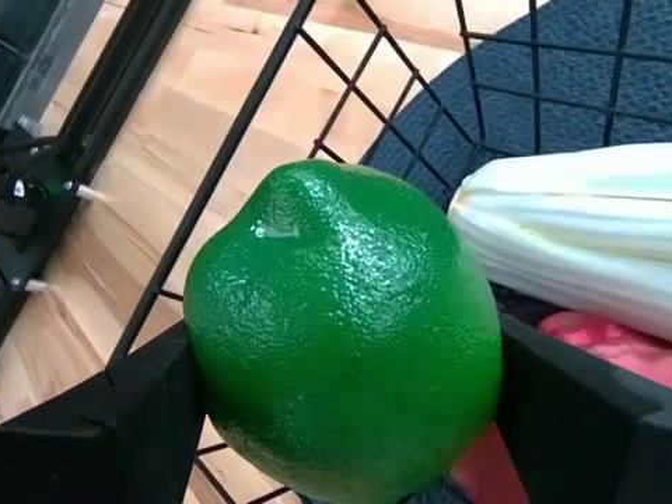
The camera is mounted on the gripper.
Question: depth of the surface at <499, 193>
I need it in inches.
Answer: 7.2 inches

Question: Please report the distance between the lens and the surface at <599, 461>. I need it in inches.
Answer: 2.7 inches

Question: Out of the surface at <275, 206> and the surface at <90, 410>, which is closer in?
Answer: The surface at <90, 410>

Question: For this image, is the camera closer to the surface at <268, 361> or not, when compared with the surface at <109, 122>? Write 1 for yes and 0 for no.
Answer: 1

Question: How far apart, point to point, are the surface at <109, 122> and the surface at <499, 193> in inches?
Answer: 15.2 inches

Question: Determine the distance from the surface at <324, 419> to the surface at <599, 461>. I need it in inches.
Answer: 1.6 inches

Question: What depth does the camera see the surface at <324, 419> at in inches?
Answer: 3.0 inches

